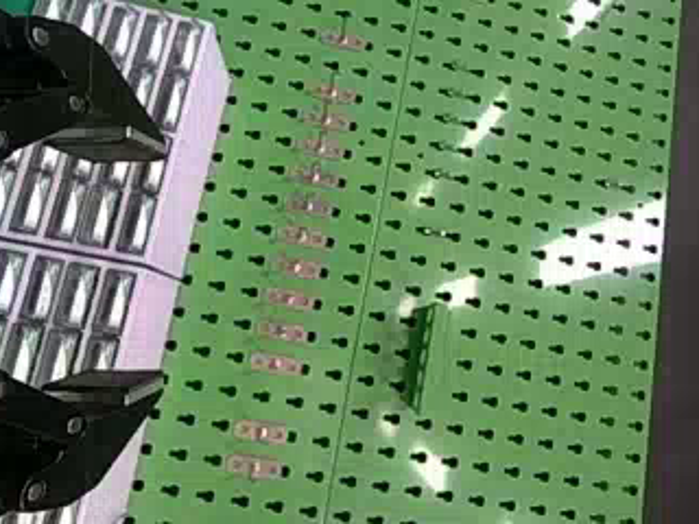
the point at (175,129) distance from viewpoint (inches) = 23
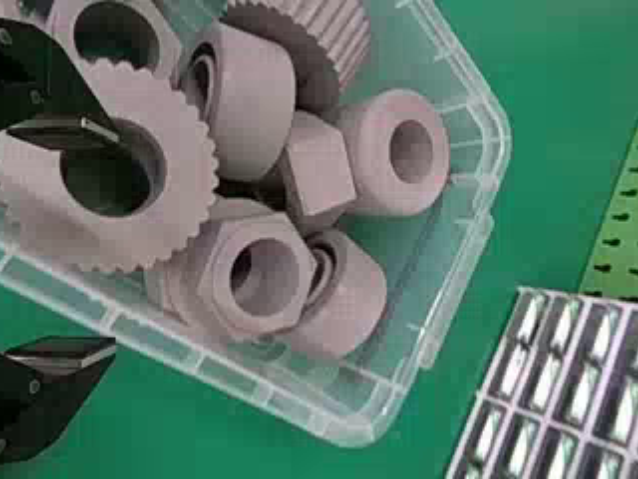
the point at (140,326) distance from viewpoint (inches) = 8
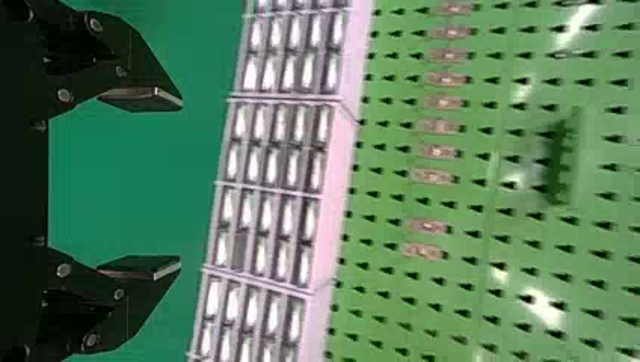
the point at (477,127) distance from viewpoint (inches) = 24
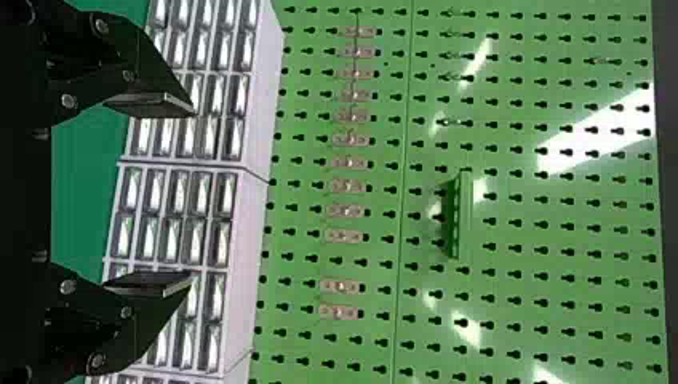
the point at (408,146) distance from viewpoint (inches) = 28
